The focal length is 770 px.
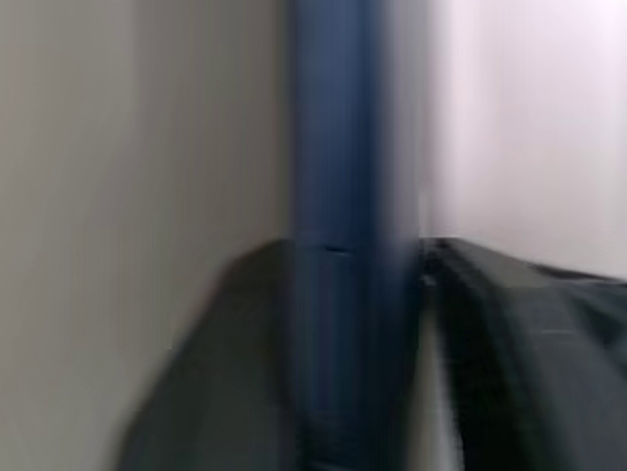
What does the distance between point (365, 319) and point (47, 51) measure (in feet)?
0.212

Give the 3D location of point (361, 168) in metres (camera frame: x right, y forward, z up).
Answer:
(0.004, 0.067, 0.006)

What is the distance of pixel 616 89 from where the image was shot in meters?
0.221

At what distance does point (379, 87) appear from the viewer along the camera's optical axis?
0.223ft

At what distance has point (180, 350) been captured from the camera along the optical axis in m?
0.072

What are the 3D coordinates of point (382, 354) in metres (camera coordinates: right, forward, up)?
(0.006, 0.070, -0.011)

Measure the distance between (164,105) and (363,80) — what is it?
5.6cm

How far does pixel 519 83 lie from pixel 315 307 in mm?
134

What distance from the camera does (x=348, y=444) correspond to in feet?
0.218

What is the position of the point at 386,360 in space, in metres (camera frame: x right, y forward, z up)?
(0.007, 0.071, -0.011)

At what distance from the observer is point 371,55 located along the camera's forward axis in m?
0.067

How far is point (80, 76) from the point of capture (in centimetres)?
10.7

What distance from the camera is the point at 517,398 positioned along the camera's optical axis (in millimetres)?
66

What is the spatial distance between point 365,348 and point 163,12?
0.072 m

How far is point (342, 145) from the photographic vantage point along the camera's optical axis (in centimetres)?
6.7

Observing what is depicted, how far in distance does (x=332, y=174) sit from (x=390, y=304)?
15mm

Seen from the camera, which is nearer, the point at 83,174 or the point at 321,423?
the point at 321,423

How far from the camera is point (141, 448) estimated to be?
6.2cm

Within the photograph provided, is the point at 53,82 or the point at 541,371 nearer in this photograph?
the point at 541,371

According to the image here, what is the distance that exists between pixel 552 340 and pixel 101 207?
0.065 meters
